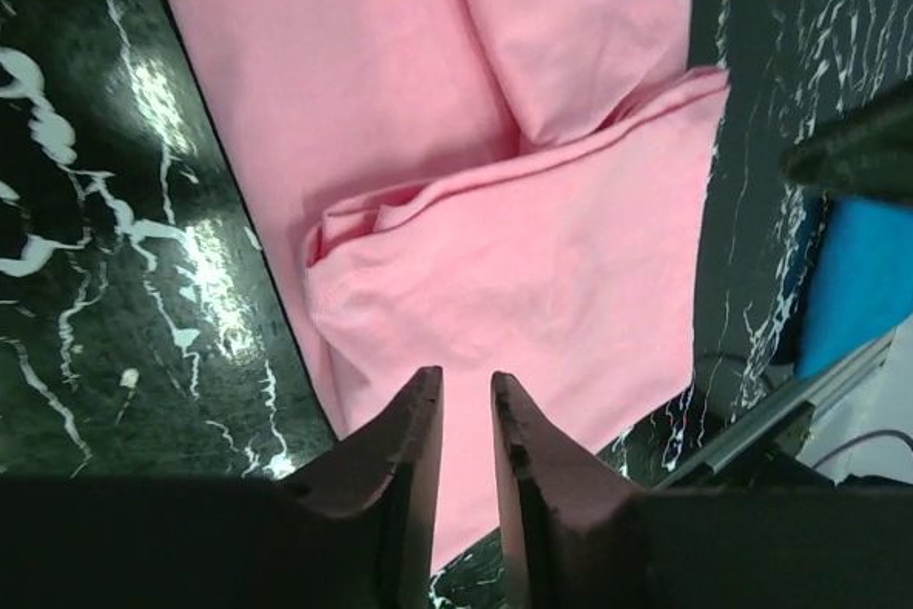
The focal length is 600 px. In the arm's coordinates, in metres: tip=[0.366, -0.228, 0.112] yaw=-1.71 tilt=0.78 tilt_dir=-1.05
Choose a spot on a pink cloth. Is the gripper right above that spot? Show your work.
Pink cloth: at (466, 127)
Spot straight below the gripper: (333, 291)
Offset right in the image ≈ 0.063 m
Offset up in the image ≈ 0.048 m
Image right, in the arm's axes = (cos(yaw), sin(yaw)) = (cos(-1.71), sin(-1.71)) = (-0.139, -0.990)
Image up, in the arm's axes = (-sin(yaw), cos(yaw)) = (0.990, -0.139)
Move = offset right × image right + offset up × image up = 0.063 × (-0.139, -0.990) + 0.048 × (0.990, -0.139) = (0.039, -0.069) m
Target = tip + move = (0.366, -0.228) + (0.039, -0.069) = (0.405, -0.297) m
Length of the move = √(0.039² + (-0.069)²) = 0.079 m
Lined up (within 0.02 m)? 0.079 ≥ 0.02, so no
